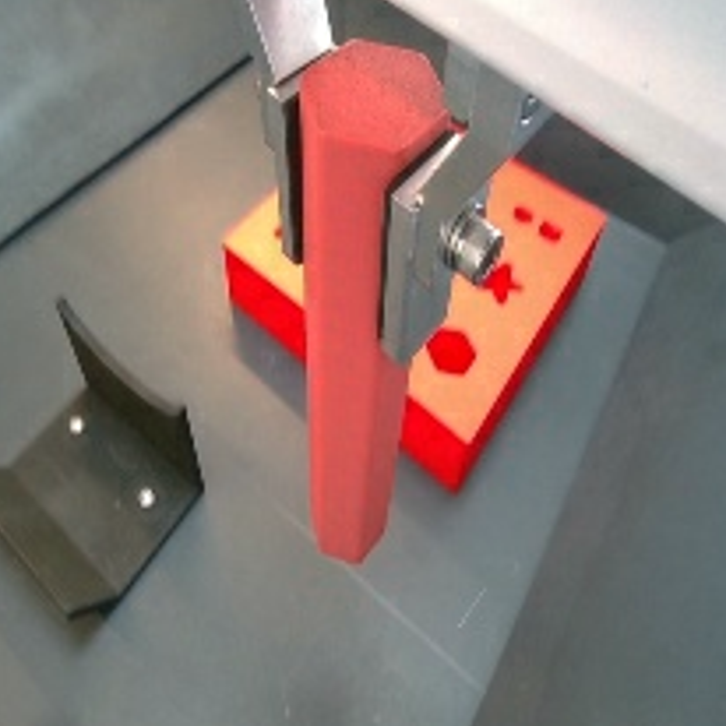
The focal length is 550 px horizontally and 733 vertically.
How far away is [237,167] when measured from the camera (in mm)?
565

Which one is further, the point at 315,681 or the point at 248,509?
the point at 248,509

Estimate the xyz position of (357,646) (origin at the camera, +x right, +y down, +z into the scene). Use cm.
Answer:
(-0.3, 13.1, 33.4)

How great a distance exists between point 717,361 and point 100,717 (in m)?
0.43

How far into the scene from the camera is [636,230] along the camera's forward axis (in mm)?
547

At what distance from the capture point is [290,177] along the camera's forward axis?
5.52 inches

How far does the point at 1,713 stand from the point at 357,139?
0.33 m

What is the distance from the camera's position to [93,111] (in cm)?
54.6

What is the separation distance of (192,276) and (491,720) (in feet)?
1.16

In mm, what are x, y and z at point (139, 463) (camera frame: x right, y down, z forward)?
(-158, 53, 378)

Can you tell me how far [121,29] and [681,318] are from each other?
574 millimetres

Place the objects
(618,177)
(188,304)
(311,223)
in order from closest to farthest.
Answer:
1. (311,223)
2. (188,304)
3. (618,177)

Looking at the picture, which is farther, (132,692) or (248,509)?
(248,509)

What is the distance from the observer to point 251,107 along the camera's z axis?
0.62m

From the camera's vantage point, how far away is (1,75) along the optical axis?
1.632 feet

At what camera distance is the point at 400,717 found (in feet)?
1.03

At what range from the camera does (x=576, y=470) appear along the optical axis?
40.7cm

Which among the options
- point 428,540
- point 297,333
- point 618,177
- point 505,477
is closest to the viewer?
point 428,540

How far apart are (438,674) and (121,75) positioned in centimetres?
53.1

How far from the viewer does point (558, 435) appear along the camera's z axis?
1.383ft

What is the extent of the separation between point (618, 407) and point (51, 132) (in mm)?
540

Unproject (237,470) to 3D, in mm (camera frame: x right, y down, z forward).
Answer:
(-90, 58, 389)

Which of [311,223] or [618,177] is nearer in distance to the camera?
[311,223]
